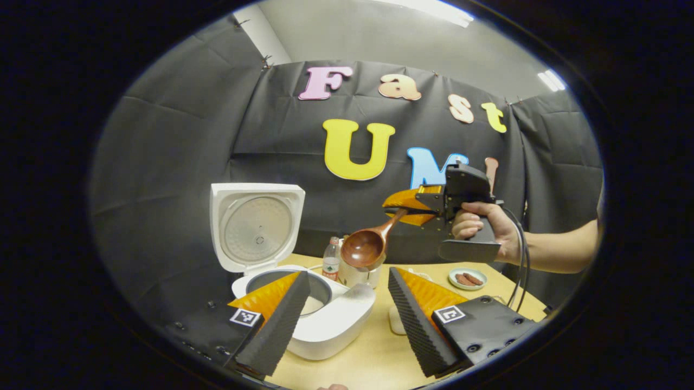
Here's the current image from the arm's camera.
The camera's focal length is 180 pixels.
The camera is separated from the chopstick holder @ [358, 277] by 582 mm.
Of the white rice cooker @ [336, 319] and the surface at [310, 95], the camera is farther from the surface at [310, 95].
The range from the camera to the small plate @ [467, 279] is 610 mm.
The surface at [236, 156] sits 797 mm from the camera.
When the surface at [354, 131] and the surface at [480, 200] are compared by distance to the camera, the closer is the surface at [480, 200].
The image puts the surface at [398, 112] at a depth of 796 mm.
